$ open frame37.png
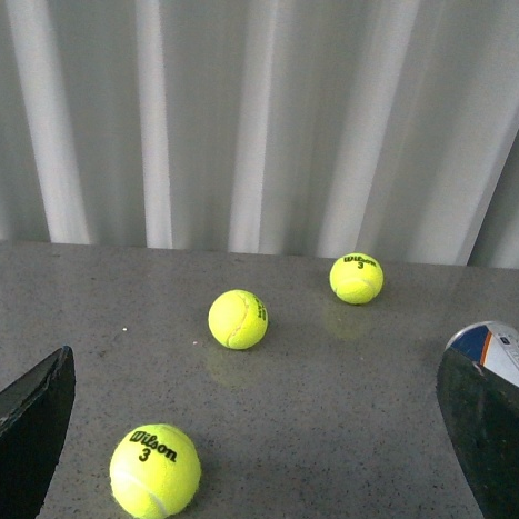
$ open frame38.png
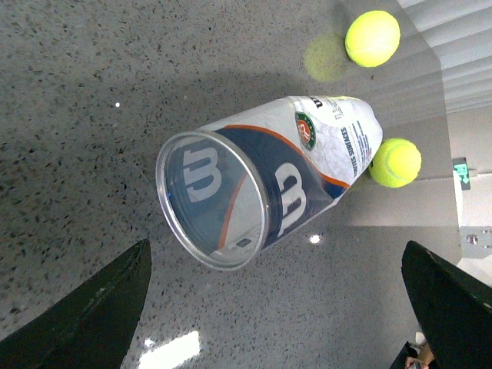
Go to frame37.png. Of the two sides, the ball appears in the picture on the left.
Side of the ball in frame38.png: right.
